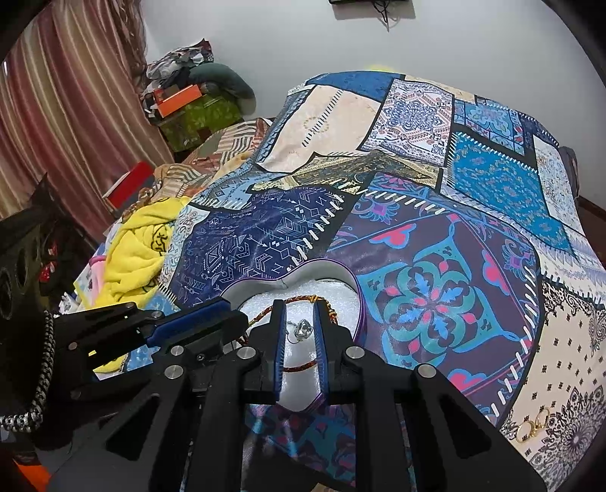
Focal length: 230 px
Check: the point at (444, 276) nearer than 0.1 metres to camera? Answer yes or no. no
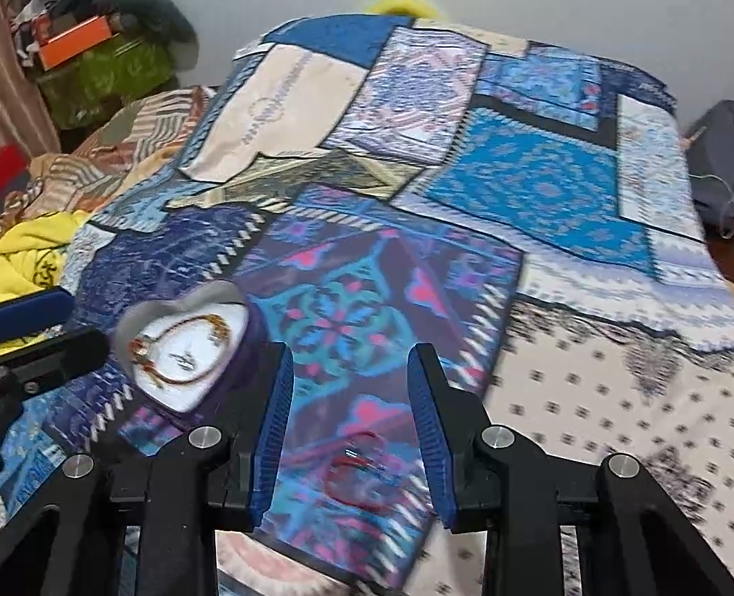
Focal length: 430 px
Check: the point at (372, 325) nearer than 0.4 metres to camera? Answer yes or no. yes
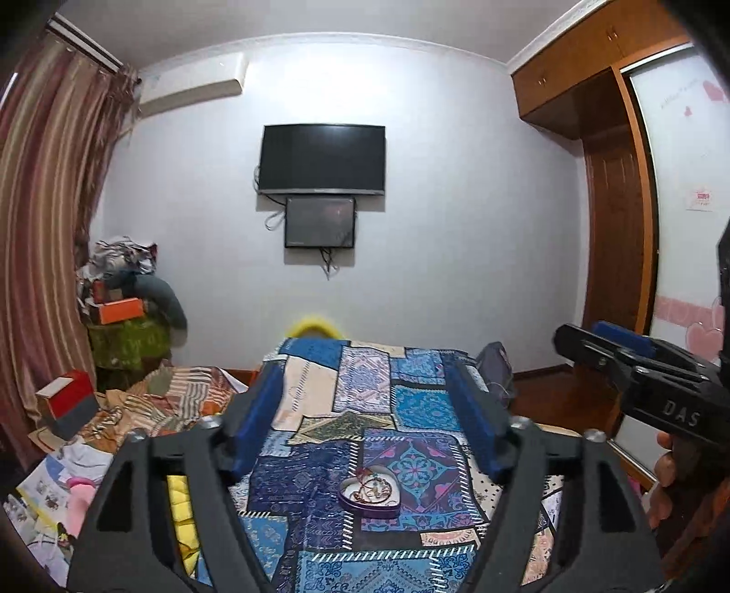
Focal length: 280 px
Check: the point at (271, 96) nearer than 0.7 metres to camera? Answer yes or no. no
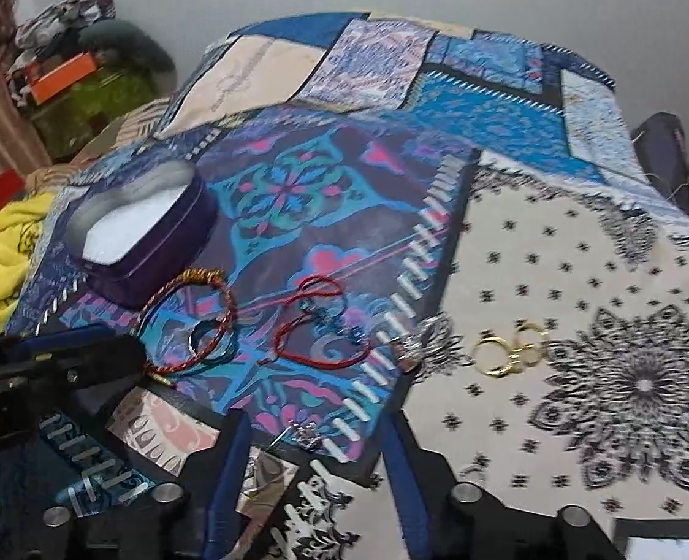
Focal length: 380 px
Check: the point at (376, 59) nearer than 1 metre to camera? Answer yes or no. yes
